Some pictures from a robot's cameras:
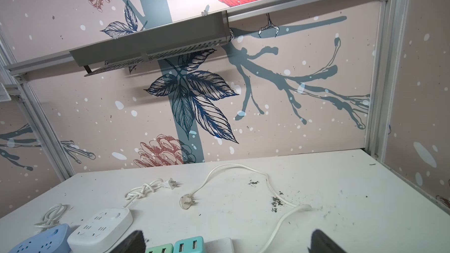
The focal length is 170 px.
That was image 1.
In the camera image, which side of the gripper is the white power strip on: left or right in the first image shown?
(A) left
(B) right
A
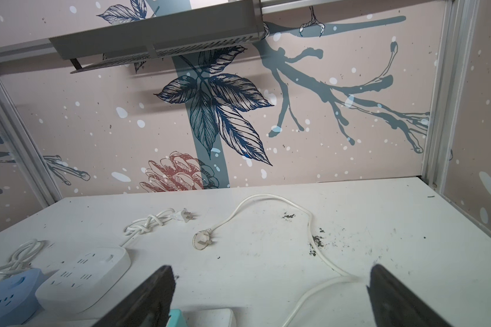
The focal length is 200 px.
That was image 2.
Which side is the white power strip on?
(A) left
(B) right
A
